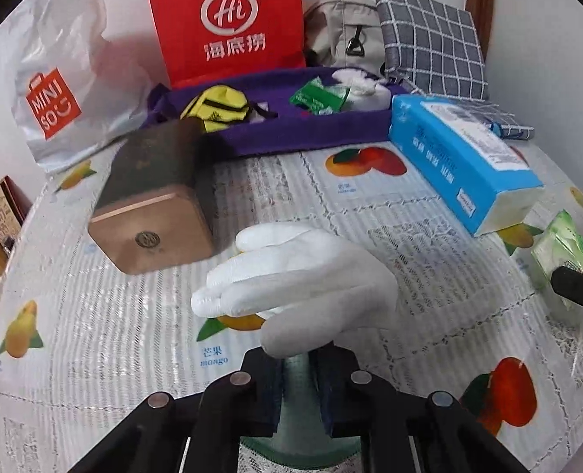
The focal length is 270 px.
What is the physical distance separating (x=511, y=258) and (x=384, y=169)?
147mm

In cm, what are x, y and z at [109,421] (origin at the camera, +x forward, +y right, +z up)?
(10.7, -11.8, -11.4)

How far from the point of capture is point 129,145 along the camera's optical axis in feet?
0.634

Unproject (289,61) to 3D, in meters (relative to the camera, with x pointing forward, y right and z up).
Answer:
(0.376, -0.004, 0.294)

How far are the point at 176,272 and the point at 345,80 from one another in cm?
30.2

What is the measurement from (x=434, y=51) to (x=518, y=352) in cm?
47.0

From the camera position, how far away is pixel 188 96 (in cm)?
36.2

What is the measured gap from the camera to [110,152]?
0.321 metres

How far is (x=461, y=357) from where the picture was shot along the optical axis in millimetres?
127

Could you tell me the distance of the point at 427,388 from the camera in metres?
0.119

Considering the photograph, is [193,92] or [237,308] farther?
[193,92]

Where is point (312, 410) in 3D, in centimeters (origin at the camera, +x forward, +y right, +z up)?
(8.8, 0.8, -6.8)

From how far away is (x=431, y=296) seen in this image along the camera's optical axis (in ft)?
0.510

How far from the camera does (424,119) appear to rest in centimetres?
20.6

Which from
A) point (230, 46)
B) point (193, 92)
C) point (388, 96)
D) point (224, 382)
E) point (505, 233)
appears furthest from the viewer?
point (193, 92)

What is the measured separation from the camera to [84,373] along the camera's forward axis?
0.127 meters

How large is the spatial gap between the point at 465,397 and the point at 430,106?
0.255 m

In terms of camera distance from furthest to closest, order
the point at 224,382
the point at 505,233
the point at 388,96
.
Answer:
the point at 388,96 > the point at 505,233 > the point at 224,382

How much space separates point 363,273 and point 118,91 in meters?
0.405

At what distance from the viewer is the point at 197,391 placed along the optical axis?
0.412ft

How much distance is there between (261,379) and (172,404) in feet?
0.100

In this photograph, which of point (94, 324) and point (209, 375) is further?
point (94, 324)

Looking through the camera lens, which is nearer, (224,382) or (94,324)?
(224,382)
